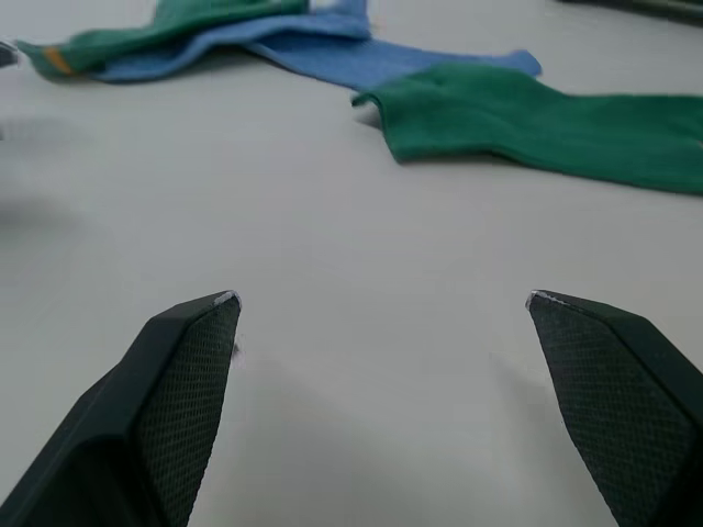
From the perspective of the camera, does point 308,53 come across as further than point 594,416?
Yes

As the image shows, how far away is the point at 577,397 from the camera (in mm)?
83

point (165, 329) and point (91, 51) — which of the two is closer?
point (165, 329)

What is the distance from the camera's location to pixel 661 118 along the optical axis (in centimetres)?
23.7

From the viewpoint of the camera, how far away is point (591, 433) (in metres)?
0.08

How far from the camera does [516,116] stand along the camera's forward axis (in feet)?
0.76

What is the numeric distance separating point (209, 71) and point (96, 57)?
0.07 metres

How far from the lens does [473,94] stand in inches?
9.42

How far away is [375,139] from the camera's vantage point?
0.23m

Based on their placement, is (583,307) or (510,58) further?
(510,58)

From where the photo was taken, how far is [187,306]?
8.4cm

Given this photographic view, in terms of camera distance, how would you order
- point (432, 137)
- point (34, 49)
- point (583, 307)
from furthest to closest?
point (34, 49) → point (432, 137) → point (583, 307)

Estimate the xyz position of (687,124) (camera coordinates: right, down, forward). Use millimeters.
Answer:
(183, -76, 232)

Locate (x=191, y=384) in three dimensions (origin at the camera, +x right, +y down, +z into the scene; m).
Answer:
(-0.027, 0.021, 0.072)

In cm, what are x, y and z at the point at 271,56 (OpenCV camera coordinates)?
(-5.5, -13.9, 28.9)

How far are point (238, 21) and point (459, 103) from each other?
17.6cm

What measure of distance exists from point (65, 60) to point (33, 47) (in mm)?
22

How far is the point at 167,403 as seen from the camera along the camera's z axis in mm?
63

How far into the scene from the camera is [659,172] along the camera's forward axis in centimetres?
21.3

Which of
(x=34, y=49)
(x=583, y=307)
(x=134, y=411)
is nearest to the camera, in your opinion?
(x=134, y=411)

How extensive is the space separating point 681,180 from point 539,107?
0.08 m

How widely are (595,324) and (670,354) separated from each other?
12 mm

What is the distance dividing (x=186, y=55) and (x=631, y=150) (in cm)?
27.0
